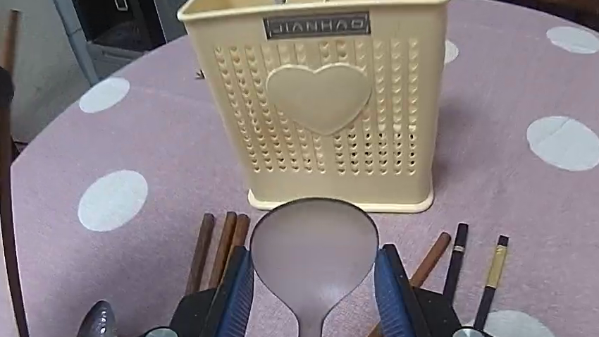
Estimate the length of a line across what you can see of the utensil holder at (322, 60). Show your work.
True span ≈ 12.9 cm
Edges: (208, 84), (440, 84)
Apparent span = 440 − 208 = 232 px
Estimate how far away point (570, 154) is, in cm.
30.8
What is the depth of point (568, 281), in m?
0.229
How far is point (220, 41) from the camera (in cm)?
22.1
